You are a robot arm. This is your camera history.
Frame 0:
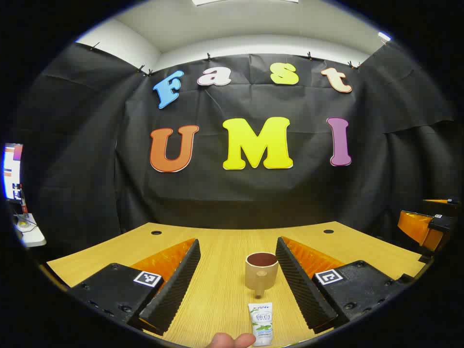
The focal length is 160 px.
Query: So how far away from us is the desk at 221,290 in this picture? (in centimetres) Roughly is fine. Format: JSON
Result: {"result_cm": 27}
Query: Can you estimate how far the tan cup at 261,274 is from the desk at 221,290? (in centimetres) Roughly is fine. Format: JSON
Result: {"result_cm": 13}
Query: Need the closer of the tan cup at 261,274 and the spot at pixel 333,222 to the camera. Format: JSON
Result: {"result": "tan cup at 261,274"}
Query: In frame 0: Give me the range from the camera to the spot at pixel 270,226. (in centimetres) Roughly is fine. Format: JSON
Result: {"result_cm": 69}
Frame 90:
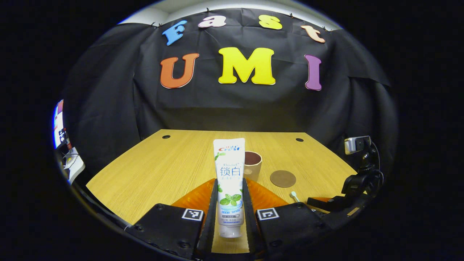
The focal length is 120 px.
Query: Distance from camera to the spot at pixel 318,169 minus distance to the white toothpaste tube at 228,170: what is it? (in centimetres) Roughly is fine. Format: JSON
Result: {"result_cm": 22}
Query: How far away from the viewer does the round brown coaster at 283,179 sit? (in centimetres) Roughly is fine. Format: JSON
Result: {"result_cm": 32}
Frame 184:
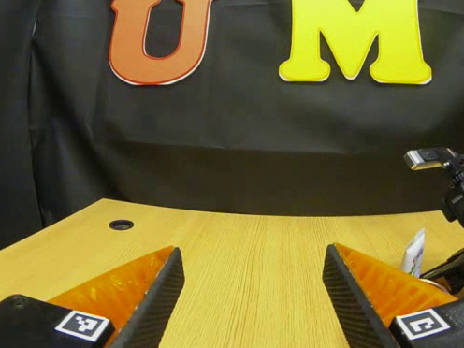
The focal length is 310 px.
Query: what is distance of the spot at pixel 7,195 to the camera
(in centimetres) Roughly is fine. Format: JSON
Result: {"result_cm": 55}
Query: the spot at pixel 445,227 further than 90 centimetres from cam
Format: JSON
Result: {"result": false}
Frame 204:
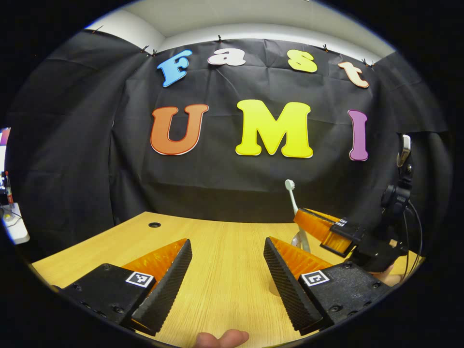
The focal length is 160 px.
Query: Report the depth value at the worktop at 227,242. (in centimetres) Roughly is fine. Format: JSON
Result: {"result_cm": 46}
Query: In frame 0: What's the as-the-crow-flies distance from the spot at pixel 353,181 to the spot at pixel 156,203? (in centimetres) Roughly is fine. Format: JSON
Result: {"result_cm": 106}
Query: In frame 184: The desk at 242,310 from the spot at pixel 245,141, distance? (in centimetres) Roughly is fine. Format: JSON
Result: {"result_cm": 39}
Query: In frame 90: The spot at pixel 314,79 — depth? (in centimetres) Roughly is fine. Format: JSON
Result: {"result_cm": 55}
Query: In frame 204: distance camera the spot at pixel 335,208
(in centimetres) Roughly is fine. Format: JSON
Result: {"result_cm": 62}
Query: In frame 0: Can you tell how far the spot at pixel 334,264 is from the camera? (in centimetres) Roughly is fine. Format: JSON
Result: {"result_cm": 7}
